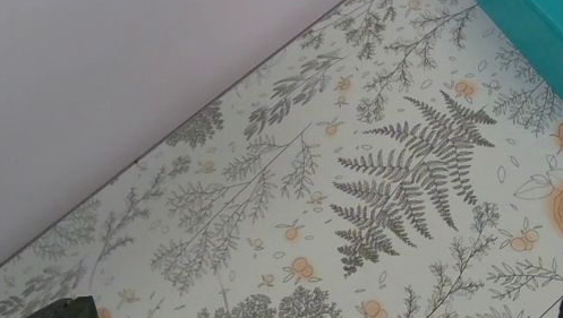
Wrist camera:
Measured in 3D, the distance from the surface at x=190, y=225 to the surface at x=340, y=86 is 16.5 centimetres.
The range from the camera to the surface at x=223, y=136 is 42.0 centimetres.
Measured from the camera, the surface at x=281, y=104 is 41.4 centimetres away.
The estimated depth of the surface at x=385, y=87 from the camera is 38.8 centimetres.
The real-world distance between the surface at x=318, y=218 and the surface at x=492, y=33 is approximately 20.1 centimetres.
